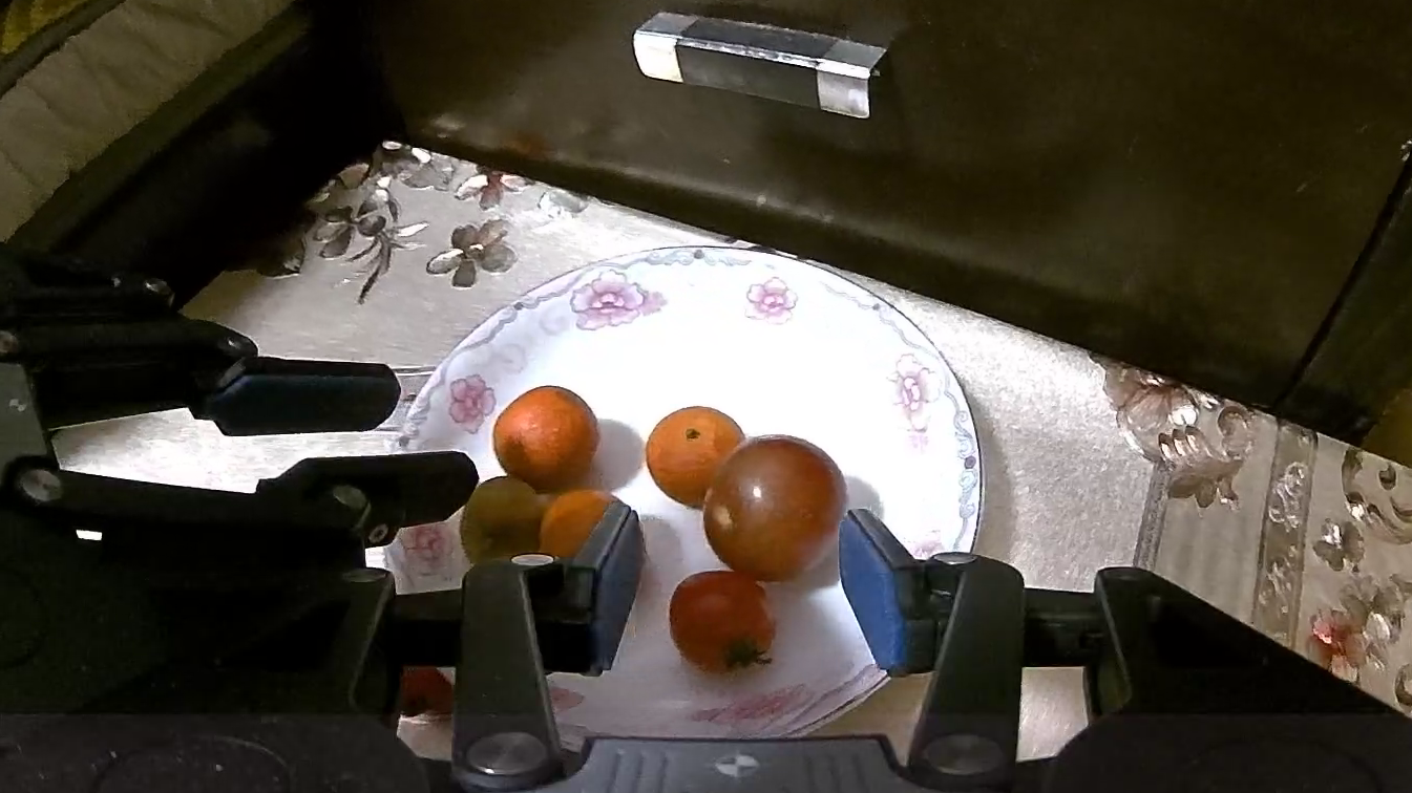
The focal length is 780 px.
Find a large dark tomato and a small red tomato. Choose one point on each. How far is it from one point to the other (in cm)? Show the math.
Large dark tomato: pixel (774, 506), depth: about 20.1 cm
Small red tomato: pixel (722, 619), depth: about 19.4 cm
Gap across the image: about 3.2 cm
Depth gap = 20.1 - 19.4 = 0.7 cm
Straight-line distance = sqrt(gap across the image^2 + depth gap^2) = sqrt(3.2^2 + 0.7^2) = 3.3 cm
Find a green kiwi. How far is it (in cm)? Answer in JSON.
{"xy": [501, 517], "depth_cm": 21.6}
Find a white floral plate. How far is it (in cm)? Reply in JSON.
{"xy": [694, 321], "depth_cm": 28.6}
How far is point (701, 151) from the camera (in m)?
0.315
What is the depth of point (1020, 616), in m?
0.082
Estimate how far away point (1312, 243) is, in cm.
20.9
